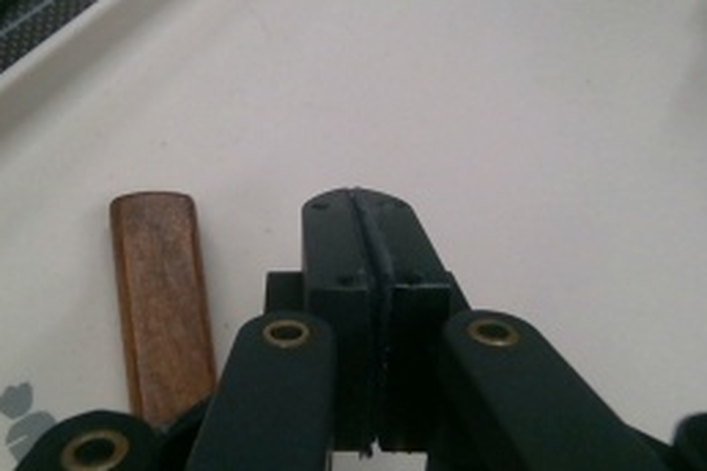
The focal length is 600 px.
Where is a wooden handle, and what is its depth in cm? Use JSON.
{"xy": [160, 302], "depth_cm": 10.9}
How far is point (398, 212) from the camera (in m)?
0.096
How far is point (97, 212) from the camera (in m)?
0.122
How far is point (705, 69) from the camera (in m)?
0.198
